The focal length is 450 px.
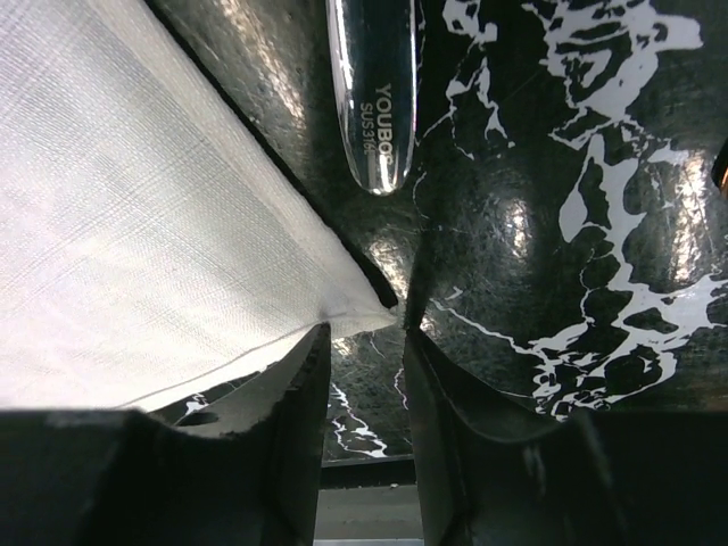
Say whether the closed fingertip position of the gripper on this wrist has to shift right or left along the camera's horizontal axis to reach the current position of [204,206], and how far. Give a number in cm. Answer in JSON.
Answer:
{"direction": "left", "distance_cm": 4.1}

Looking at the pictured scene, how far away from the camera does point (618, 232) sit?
0.365 ft

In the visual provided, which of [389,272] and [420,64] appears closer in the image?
[420,64]

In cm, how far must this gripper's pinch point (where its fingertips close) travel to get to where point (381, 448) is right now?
10.7

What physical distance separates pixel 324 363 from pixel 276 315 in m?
0.027

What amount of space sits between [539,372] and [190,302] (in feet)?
0.414

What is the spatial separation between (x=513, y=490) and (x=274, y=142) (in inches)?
3.29

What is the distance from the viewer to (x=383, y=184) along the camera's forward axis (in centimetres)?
10.3

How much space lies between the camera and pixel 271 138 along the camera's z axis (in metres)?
0.099

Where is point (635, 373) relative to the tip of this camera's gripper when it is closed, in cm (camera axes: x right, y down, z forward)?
(9.8, 1.5, 1.0)

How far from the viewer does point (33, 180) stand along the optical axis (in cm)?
11.4

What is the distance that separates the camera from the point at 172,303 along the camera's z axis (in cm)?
14.9

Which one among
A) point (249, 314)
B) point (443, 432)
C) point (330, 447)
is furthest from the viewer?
point (330, 447)

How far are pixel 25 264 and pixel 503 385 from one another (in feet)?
0.560

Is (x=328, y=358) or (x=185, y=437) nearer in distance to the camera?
(x=185, y=437)

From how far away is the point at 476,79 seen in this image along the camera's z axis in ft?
0.282

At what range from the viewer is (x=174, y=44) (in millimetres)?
85

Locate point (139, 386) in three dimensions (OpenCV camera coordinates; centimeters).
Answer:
(-10.3, 4.9, 20.0)

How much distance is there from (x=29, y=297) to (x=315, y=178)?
120 millimetres

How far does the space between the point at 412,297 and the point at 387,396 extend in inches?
2.60

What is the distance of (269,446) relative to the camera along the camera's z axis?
0.063 meters

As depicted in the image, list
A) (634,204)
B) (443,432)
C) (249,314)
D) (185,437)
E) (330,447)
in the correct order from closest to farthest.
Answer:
(185,437) < (443,432) < (634,204) < (249,314) < (330,447)

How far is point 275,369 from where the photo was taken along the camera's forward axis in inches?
4.08

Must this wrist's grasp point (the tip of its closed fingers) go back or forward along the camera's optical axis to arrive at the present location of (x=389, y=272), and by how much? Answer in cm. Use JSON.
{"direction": "back", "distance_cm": 2.0}

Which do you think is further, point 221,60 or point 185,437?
point 221,60

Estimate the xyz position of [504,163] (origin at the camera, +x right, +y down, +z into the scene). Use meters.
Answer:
(0.030, -0.026, 0.099)

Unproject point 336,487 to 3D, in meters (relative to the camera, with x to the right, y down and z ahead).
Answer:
(-0.021, 0.134, 0.283)
